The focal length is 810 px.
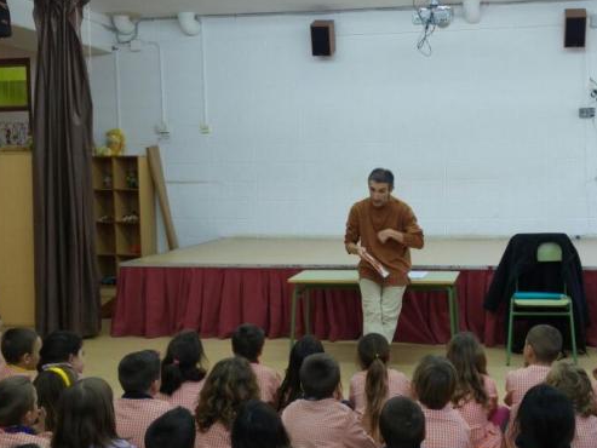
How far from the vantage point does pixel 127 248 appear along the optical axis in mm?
8491

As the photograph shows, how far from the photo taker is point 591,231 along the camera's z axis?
7.96 m

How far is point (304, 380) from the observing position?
2.78 m

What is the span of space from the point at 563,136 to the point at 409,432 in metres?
6.36

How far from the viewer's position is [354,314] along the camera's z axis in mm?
6250

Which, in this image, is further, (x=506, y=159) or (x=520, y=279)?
(x=506, y=159)

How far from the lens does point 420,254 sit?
692 cm

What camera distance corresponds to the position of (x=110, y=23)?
8890 mm

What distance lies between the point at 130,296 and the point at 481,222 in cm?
364

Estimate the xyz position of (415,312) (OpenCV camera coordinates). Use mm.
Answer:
(897, 680, 6089)

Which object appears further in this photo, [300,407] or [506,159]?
[506,159]

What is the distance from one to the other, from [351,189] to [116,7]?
301 centimetres

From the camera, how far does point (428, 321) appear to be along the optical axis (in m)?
6.13

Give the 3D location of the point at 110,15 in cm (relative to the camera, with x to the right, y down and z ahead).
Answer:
(-197, -221, 882)

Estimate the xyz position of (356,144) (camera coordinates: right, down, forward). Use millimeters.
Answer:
(617, -833, 8485)

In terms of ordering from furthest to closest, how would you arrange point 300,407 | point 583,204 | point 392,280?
1. point 583,204
2. point 392,280
3. point 300,407

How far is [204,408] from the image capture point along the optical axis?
9.33 ft

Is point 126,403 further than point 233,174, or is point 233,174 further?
point 233,174

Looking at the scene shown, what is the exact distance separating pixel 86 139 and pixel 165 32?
258 cm

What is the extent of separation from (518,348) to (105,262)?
4.59m

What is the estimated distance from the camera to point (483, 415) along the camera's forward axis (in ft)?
10.2

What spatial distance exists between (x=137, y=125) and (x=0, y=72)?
1612 mm

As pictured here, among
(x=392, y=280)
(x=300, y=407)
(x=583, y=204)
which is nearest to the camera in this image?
(x=300, y=407)
